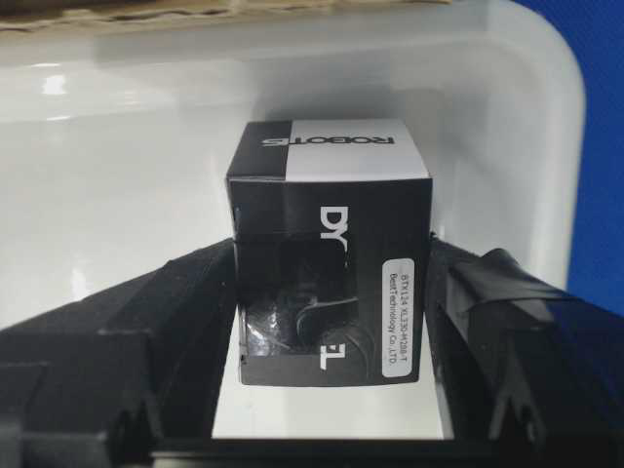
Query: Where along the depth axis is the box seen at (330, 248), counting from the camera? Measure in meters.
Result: 0.143 m
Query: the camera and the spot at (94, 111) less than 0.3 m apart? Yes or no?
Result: yes
